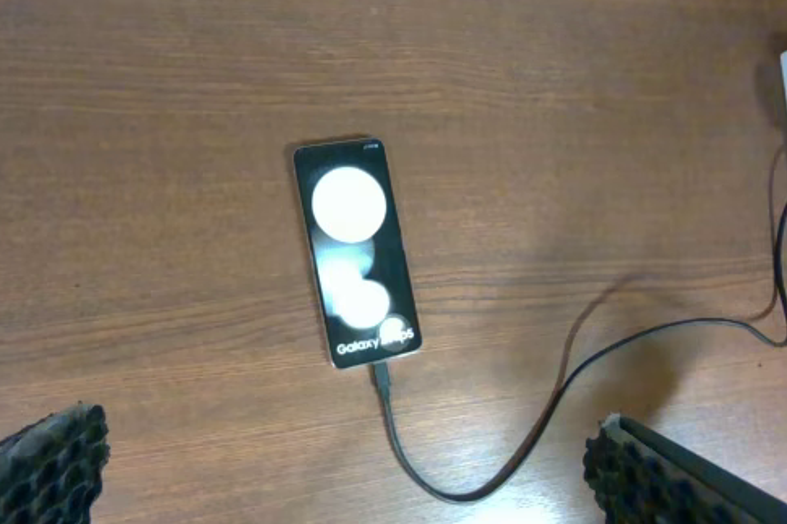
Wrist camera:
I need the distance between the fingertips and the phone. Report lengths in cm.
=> About 30.5 centimeters
